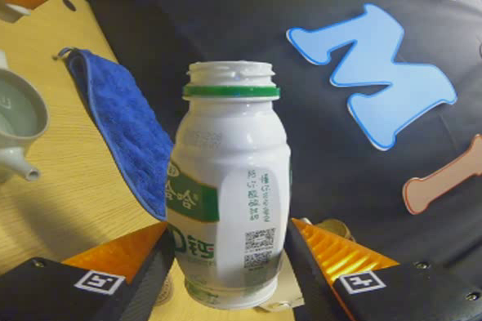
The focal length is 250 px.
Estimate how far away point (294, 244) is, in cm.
11.5
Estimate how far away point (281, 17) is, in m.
0.461
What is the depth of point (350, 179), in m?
0.454
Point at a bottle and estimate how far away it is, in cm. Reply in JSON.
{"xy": [226, 186], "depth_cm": 9.5}
